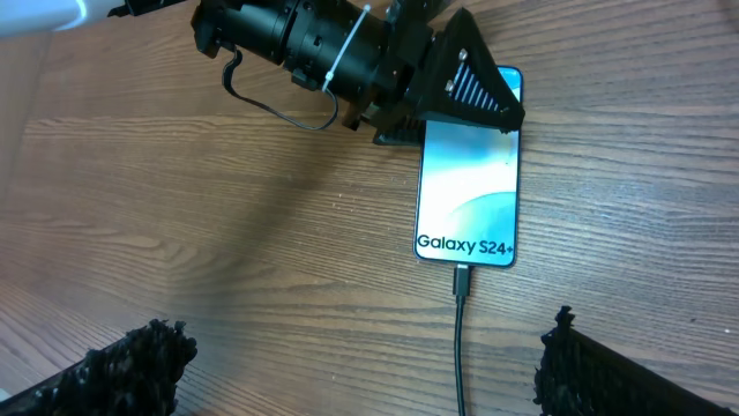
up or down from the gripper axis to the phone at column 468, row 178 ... down
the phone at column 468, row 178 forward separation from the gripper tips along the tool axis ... 21 centimetres
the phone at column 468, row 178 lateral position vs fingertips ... 8 centimetres right
